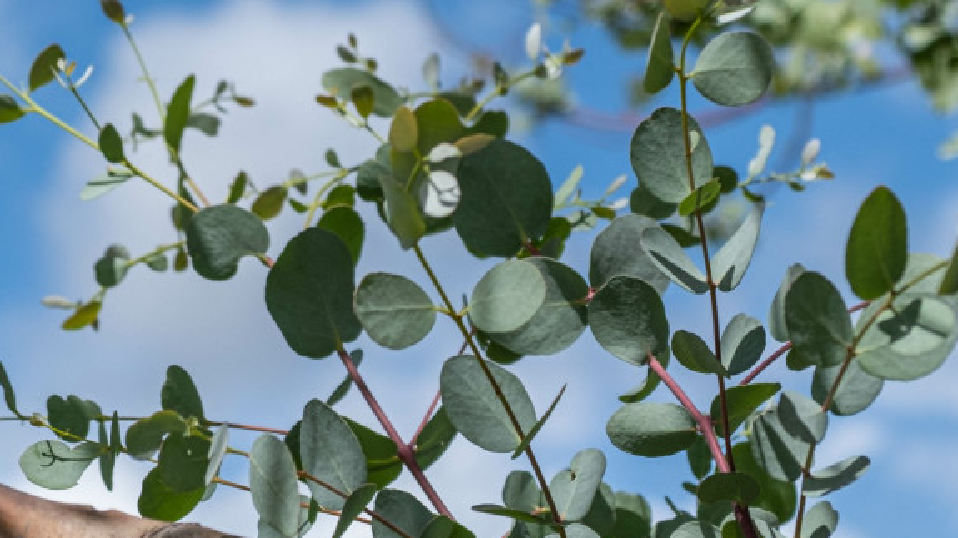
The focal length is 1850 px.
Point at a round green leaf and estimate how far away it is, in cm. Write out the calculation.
Position in the image: (312, 293)
Edge pixels: (309, 229), (317, 358)
Span in the image = √((317 - 309)² + (358 - 229)²) = 129 px
Real span ≈ 4.8 cm
Distance = focal length · real span / span in the image = 1850 · 4.8 / 129 = 68.8 cm
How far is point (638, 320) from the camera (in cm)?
69.5
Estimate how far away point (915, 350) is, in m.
0.619
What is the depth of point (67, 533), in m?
0.617
